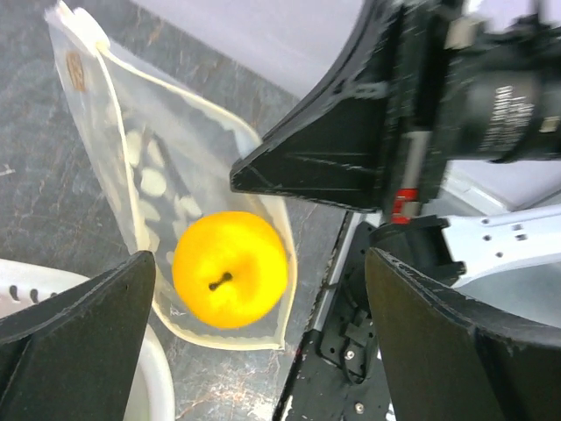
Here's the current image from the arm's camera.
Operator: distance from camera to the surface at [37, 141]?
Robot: 42.3 cm
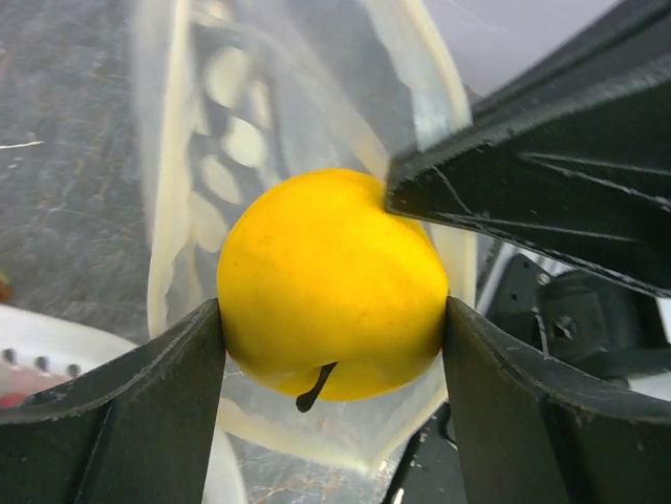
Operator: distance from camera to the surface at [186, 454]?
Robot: 10.4 cm
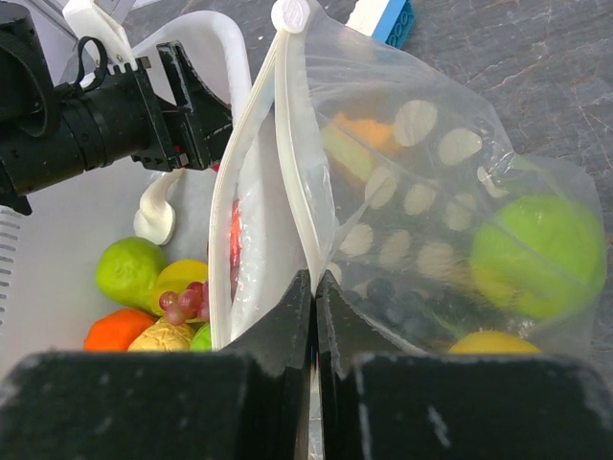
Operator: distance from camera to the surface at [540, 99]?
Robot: 35.4 cm
